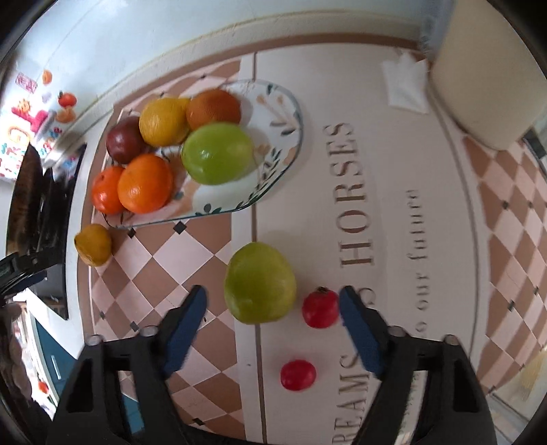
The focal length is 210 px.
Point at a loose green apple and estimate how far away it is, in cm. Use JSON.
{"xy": [260, 282], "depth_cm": 13.5}
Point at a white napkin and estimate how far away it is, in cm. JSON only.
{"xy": [406, 82], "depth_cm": 16.0}
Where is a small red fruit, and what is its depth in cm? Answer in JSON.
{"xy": [320, 307], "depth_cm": 14.6}
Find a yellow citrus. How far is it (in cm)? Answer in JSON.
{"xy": [92, 244], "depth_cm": 19.2}
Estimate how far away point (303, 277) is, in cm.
17.4
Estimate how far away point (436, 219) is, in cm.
15.3
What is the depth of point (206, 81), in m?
0.245
